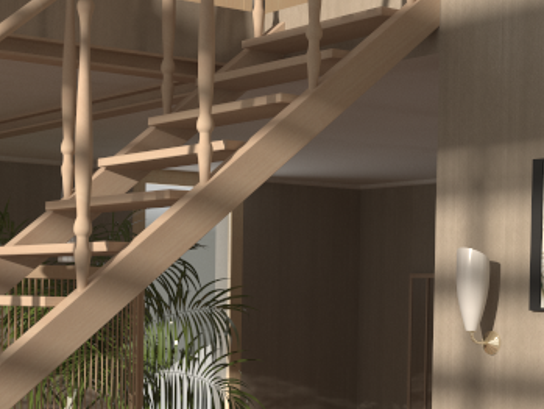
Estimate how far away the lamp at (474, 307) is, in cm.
459.3
